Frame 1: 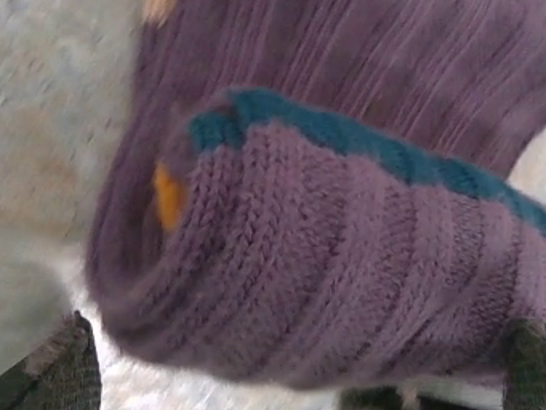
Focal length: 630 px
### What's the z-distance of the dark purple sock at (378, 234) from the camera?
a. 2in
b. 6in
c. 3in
c

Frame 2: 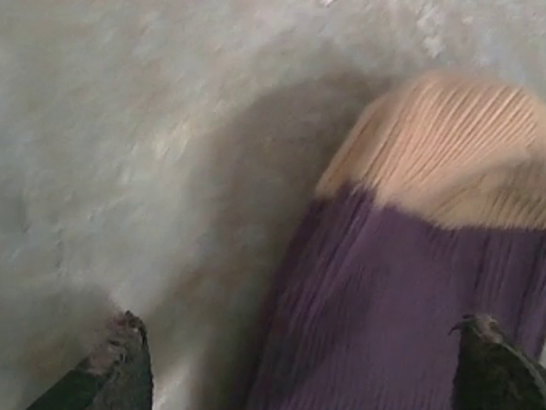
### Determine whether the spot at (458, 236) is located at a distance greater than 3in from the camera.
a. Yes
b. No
a

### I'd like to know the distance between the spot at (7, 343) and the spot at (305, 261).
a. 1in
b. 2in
b

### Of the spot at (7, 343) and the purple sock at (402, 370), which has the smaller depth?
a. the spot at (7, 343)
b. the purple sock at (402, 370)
a

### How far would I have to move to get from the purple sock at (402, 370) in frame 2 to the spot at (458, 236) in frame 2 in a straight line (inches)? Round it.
1in.

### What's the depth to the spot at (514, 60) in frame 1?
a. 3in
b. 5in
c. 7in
b

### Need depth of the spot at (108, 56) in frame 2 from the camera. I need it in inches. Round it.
4in.

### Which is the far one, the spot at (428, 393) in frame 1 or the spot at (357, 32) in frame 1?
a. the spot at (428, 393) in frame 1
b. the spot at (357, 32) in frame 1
a

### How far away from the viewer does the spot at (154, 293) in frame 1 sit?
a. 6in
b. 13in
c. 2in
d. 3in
d

